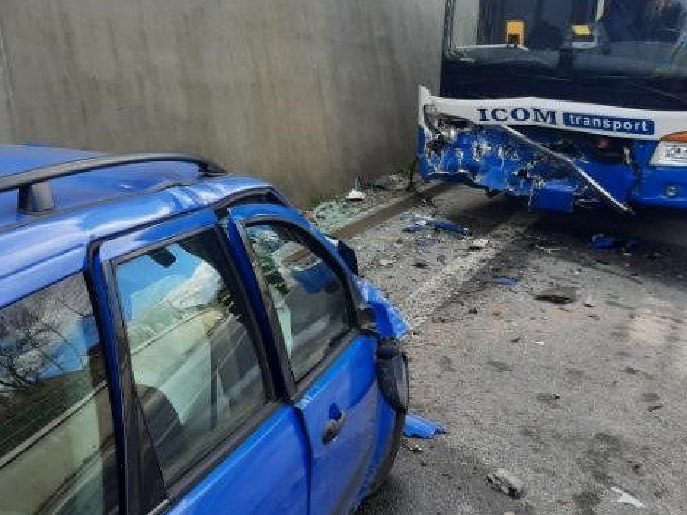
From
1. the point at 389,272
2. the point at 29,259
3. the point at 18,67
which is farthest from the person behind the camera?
the point at 389,272

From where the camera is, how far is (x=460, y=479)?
11.0 feet

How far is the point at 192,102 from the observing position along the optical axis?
20.8 feet

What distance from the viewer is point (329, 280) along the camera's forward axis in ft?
8.36

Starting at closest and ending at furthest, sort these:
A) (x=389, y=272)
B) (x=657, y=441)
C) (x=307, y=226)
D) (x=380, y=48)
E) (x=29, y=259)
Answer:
(x=29, y=259), (x=307, y=226), (x=657, y=441), (x=389, y=272), (x=380, y=48)

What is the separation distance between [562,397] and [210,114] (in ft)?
13.2

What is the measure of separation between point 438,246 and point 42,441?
5782 mm

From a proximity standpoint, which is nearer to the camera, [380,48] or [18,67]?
[18,67]

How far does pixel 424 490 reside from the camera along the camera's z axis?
3245 mm

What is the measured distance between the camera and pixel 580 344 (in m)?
4.90

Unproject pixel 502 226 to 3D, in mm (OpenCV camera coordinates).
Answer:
(1710, -336, 7798)

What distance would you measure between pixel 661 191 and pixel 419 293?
2478 mm

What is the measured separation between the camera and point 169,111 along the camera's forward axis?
20.1ft

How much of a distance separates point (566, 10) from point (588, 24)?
0.83ft

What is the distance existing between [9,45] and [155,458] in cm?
423

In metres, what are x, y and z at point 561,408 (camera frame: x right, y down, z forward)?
(1.21, 0.84, 4.03)

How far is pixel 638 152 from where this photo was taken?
6501mm

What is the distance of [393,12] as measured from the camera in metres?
9.38

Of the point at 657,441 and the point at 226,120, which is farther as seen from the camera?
the point at 226,120

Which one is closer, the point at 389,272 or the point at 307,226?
the point at 307,226

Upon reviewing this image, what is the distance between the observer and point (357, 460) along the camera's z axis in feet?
8.22

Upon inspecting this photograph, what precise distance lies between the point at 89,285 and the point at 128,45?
4.82 meters

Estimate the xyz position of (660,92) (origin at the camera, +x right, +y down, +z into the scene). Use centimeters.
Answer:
(276, -144, 634)
